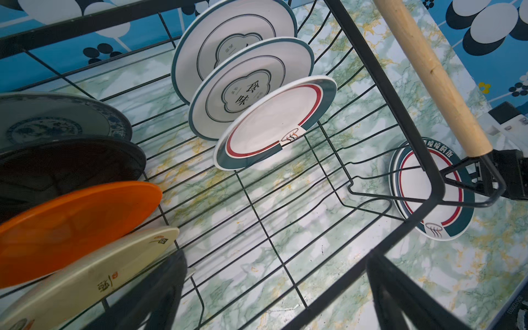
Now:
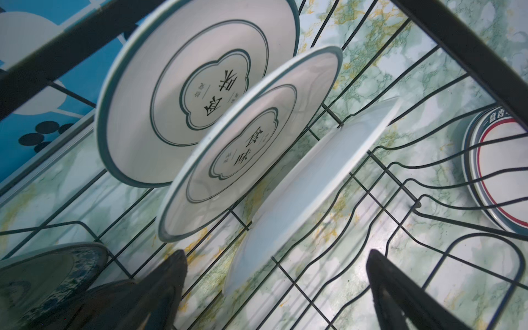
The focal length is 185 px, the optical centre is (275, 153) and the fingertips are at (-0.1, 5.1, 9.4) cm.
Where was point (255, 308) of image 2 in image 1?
[218, 219]
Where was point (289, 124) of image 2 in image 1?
[274, 98]
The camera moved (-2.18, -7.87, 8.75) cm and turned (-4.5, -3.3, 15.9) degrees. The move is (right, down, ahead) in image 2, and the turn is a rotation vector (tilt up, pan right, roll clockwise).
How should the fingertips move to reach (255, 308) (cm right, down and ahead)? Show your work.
Same point in image 1: (218, 219)
Lens distortion: small
Corrected for the turn = (218, 219) rotated by (4.5, 3.3, -15.9) degrees = (248, 213)
Disparity in y = 213 − 308 = -95 px
Pixels from centre = 213 − 153 = 60 px
Depth = (focal length × move down − pixels from centre × move ahead) ÷ disparity = (185 × (-7.87) − 60 × 8.75) ÷ (-95) = (-1455.95 − 525) ÷ (-95) = -1980.95 ÷ (-95) = 20.9 cm
Right of the camera ≈ -2.3 cm
Down from the camera ≈ 16.5 cm
From the fingertips = (right, down, depth) − fingertips = (-2.3, 16.5, 20.9) − (-0.1, 5.1, 9.4) = (-2.2, 11.4, 11.5) cm
Between the fingers? no
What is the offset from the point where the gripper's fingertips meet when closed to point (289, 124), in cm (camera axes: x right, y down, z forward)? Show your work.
Same point in image 1: (274, 98)
Lens distortion: small, but non-square pixels can throw off triangulation
Estimated depth ≈ 17.0 cm
Right of the camera ≈ 1.3 cm
Down from the camera ≈ -2.5 cm
From the fingertips = (right, down, depth) − fingertips = (1.3, -2.5, 17.0) − (-0.1, 5.1, 9.4) = (1.4, -7.6, 7.6) cm
Between the fingers? no
